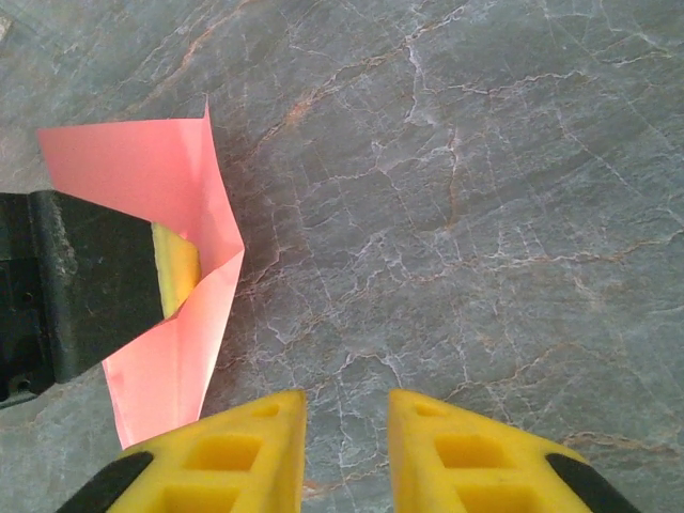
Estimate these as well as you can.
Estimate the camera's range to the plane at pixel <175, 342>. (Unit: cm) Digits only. 19.7
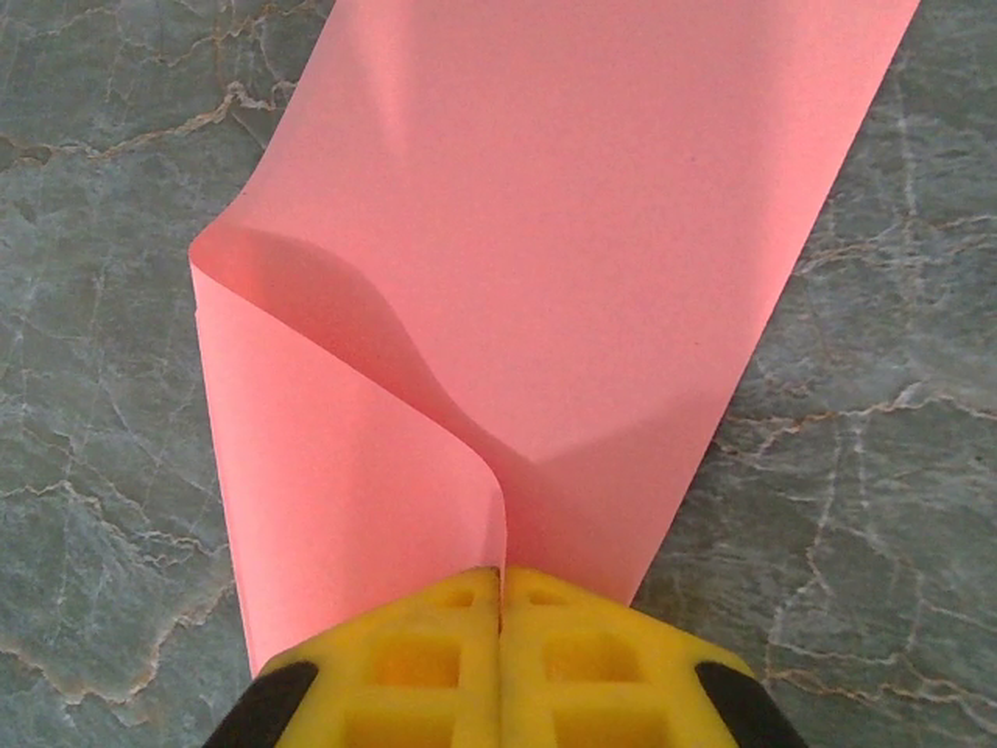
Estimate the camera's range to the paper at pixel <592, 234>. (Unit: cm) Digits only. 9.7
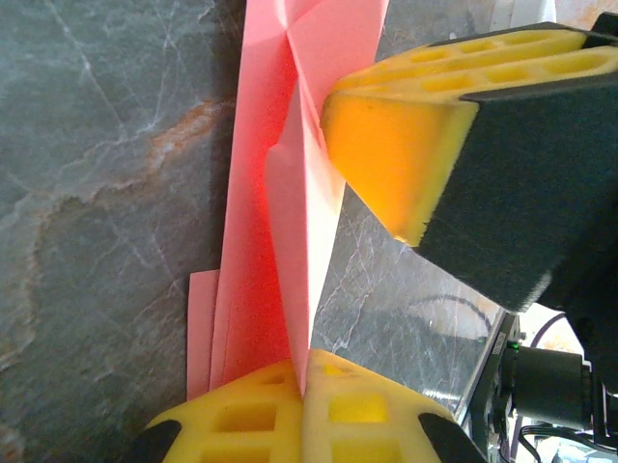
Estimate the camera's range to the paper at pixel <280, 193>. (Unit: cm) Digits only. 8.6
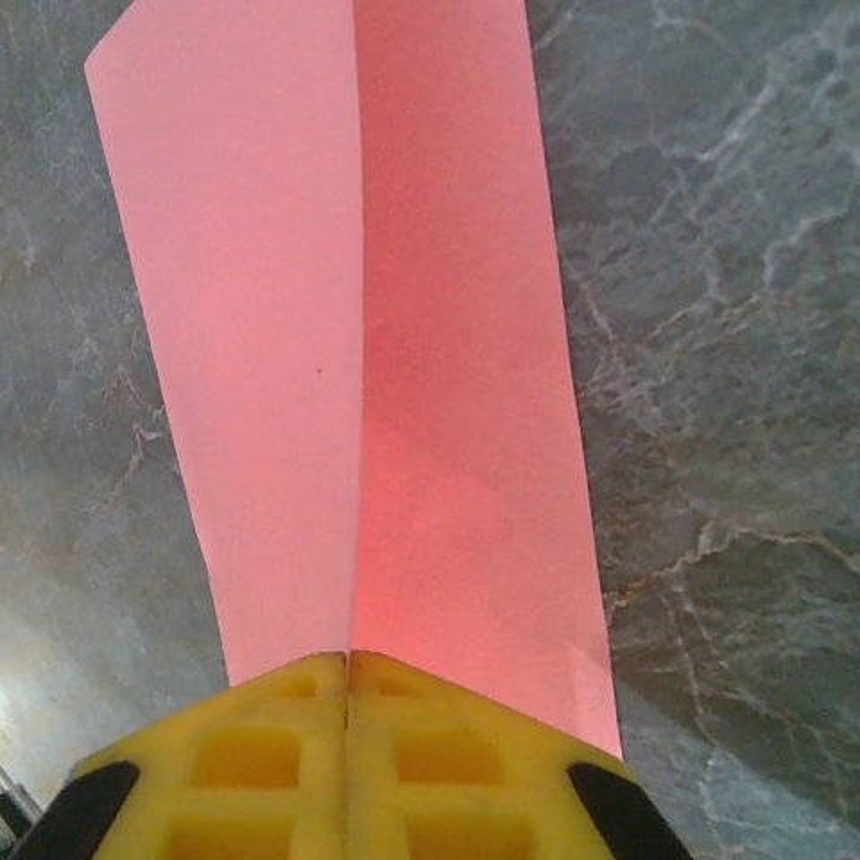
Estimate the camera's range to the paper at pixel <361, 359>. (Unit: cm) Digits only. 11.1
